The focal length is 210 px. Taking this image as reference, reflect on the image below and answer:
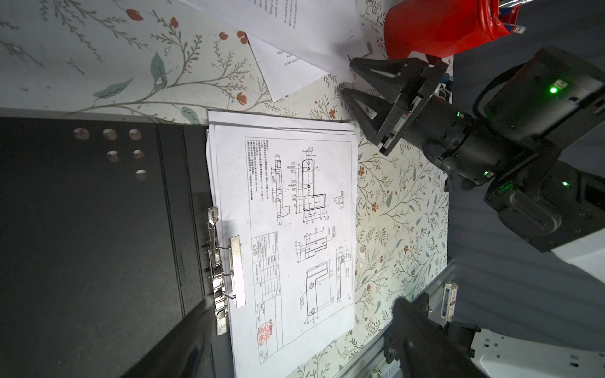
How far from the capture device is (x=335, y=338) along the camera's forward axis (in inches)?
13.47

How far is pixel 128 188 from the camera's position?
16.7 centimetres

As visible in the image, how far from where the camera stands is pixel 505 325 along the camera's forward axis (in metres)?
0.615

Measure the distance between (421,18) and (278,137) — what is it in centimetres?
29.1

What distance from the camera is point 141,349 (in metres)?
0.180

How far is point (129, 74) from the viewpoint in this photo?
0.167 metres

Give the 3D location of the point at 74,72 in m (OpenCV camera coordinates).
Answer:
(-0.161, -0.077, 0.149)

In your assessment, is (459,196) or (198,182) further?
(459,196)

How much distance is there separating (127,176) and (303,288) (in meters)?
0.230

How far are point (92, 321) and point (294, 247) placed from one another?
188mm

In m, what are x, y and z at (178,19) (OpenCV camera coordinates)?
(-0.108, -0.138, 0.184)

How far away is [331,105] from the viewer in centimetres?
30.6

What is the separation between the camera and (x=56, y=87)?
0.144 metres

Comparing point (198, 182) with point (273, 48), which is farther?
point (273, 48)

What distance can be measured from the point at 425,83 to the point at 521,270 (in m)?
0.656

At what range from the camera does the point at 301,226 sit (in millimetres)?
280

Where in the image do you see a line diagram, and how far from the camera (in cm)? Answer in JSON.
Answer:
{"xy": [295, 213], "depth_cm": 27.2}

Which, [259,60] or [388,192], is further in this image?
[388,192]
